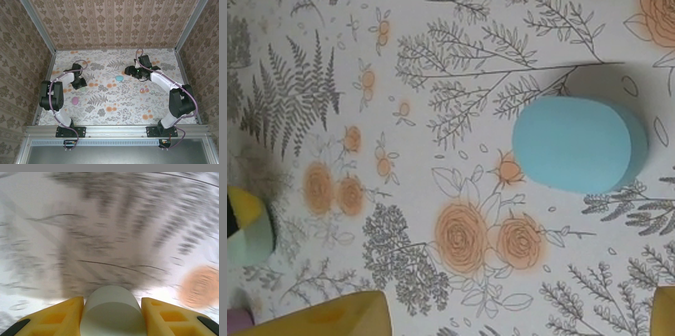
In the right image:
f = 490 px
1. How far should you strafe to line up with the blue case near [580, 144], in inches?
1.1 inches right
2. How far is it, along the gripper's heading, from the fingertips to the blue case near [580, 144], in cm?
~11.2 centimeters
